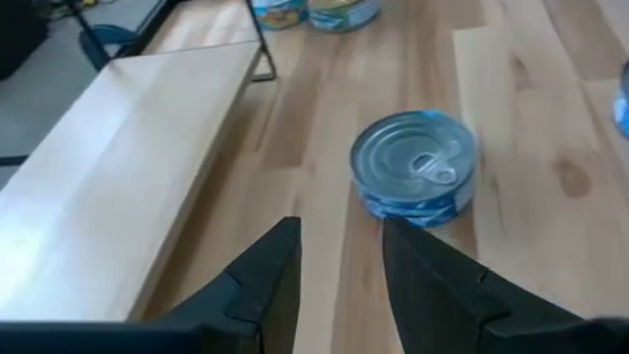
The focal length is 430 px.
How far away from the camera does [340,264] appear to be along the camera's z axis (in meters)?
0.29

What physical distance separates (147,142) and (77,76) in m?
2.70

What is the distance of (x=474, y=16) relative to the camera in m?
0.44

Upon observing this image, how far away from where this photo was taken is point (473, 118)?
0.35 metres

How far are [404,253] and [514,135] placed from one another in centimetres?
27.4

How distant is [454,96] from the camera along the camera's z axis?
370mm

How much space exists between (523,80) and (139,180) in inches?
12.85

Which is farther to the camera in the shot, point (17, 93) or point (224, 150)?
point (17, 93)

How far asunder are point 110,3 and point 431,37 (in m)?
3.58

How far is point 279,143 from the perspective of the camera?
39.0cm

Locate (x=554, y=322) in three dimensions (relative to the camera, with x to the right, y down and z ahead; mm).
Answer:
(32, 20, 59)

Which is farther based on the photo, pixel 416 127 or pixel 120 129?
pixel 120 129

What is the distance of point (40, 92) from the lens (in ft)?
8.62

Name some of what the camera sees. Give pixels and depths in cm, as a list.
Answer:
- blue-sided can [414, 166]: 28.8 cm

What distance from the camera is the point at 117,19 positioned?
306.6cm

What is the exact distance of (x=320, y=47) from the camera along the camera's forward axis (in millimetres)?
480

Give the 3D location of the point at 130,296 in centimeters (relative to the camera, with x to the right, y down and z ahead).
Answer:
(-11.4, 7.4, 26.6)

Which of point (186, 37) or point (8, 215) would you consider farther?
point (186, 37)
